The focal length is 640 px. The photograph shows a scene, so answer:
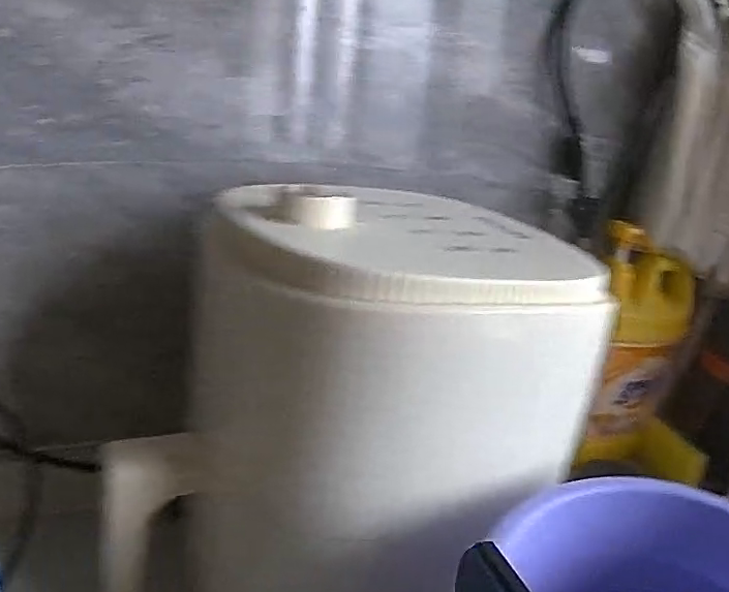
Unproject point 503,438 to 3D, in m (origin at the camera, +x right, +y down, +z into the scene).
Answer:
(0.065, 0.062, 0.281)

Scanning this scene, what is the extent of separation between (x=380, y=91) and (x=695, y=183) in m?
0.323

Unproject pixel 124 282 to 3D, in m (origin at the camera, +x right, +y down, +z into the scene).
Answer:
(-0.161, -0.011, 0.411)

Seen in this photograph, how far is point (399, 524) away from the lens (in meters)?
0.272

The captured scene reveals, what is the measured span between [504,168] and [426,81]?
107 millimetres

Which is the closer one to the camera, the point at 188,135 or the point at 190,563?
the point at 190,563

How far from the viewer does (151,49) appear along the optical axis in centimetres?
36.8

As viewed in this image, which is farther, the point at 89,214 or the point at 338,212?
the point at 89,214

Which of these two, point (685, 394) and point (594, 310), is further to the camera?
point (685, 394)

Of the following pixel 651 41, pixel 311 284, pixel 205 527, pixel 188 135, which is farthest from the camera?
pixel 651 41

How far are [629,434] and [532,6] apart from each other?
16.34 inches

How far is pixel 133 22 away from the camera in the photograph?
35.7 centimetres

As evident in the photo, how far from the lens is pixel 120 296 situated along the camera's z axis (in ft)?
1.351

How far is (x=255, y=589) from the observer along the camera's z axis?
11.57 inches

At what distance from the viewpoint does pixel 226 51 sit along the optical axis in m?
0.392

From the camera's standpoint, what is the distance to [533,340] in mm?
269

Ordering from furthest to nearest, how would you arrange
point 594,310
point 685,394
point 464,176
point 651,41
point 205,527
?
point 685,394 > point 651,41 > point 464,176 > point 205,527 > point 594,310

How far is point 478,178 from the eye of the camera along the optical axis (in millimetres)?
518

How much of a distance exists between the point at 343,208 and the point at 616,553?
0.720ft

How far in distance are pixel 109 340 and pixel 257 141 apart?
0.569ft

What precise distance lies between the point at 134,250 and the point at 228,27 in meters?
0.164

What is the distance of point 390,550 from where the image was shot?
27.6 centimetres

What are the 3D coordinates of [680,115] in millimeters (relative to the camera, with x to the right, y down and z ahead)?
(305, -176, 535)
